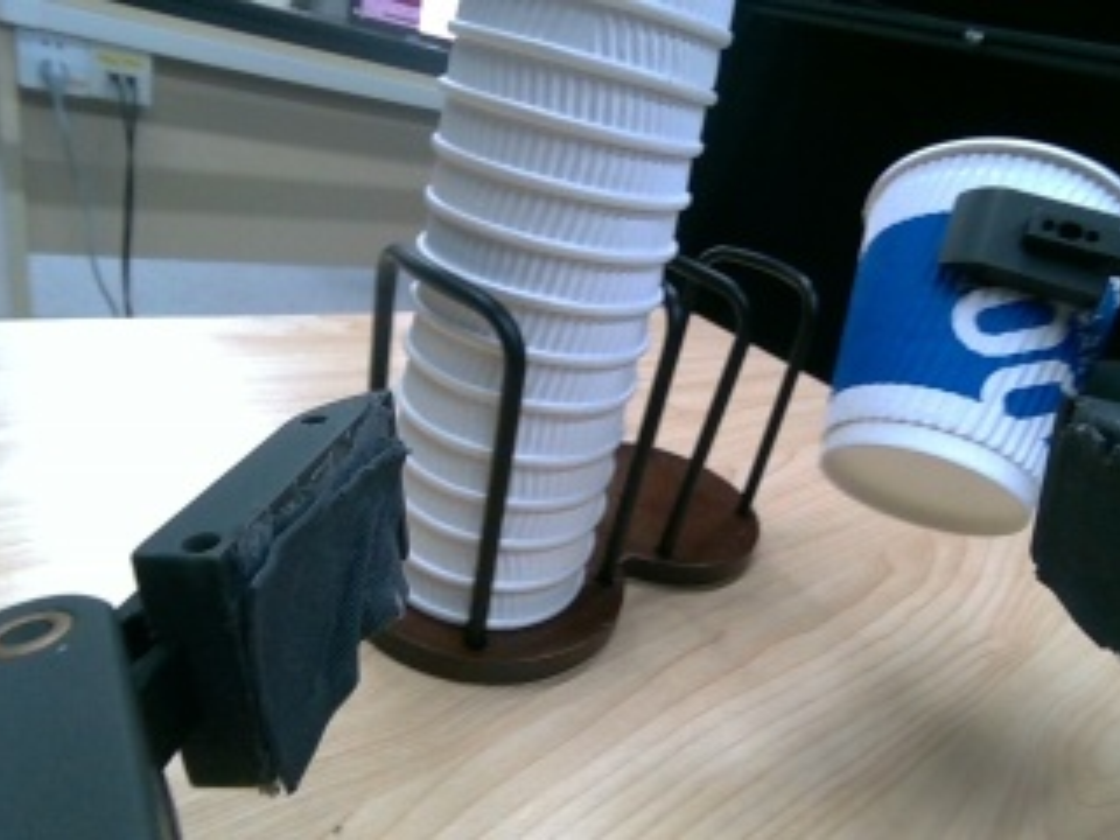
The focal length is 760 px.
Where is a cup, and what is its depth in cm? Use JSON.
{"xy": [967, 355], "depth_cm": 18.6}
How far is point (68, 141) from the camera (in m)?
1.196
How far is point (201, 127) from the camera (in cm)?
131.5
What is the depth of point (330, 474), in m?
0.082
